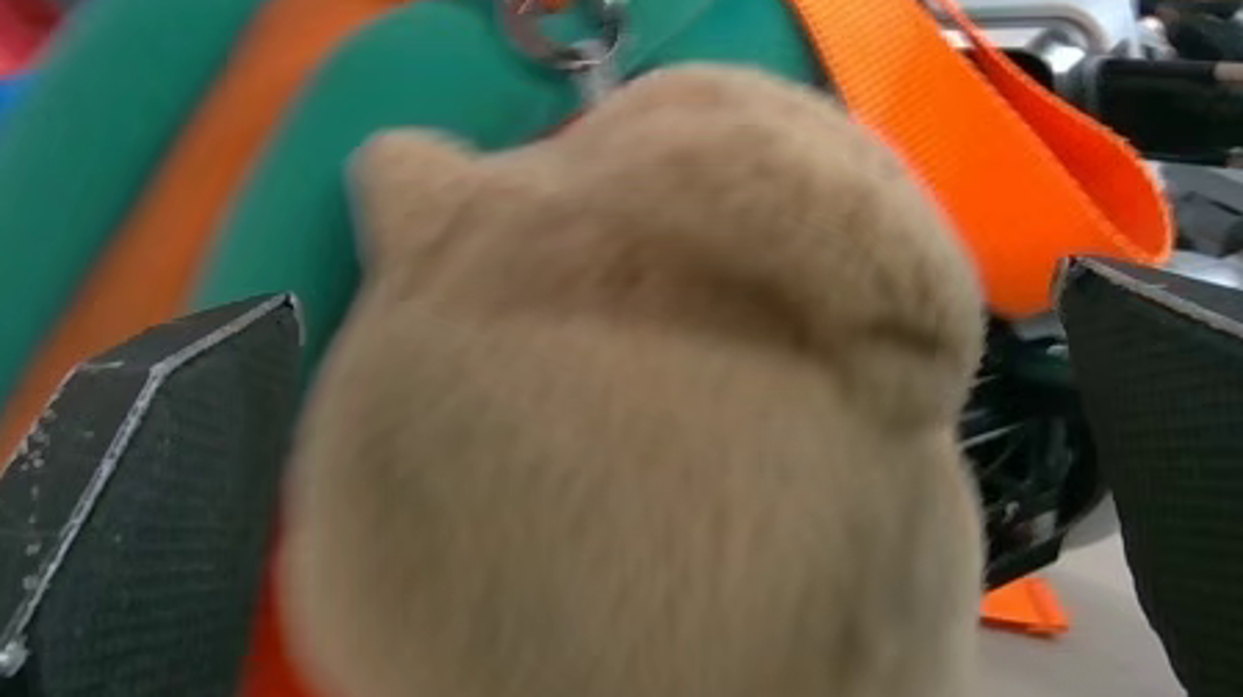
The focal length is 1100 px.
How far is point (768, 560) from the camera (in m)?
0.089
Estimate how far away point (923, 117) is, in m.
0.145
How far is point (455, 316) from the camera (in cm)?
9.7
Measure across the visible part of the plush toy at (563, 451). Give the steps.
True size ≈ 6.1 cm
Opposite edges: (311, 397), (977, 540)
Size in pixels = √((977 − 311)² + (540 − 397)²) = 681 px
